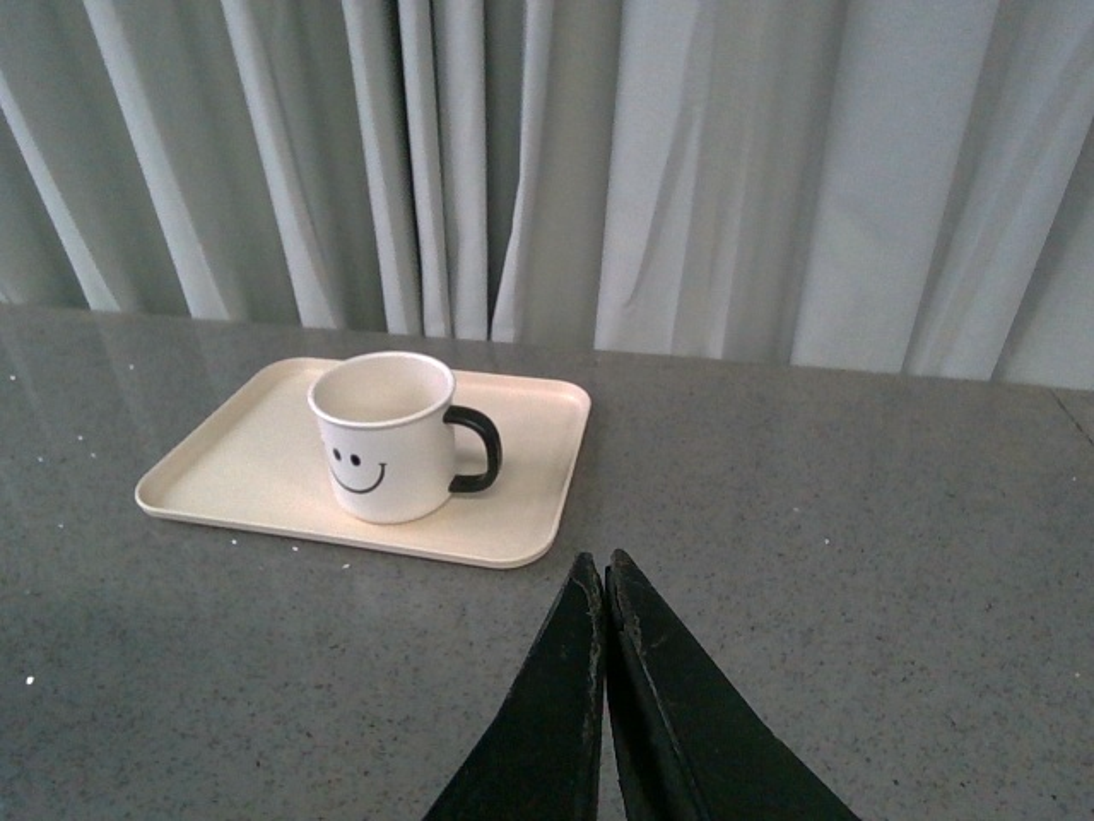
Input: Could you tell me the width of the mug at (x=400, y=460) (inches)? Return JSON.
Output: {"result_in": 3.9}
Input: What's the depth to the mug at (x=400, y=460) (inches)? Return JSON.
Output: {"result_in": 17.2}
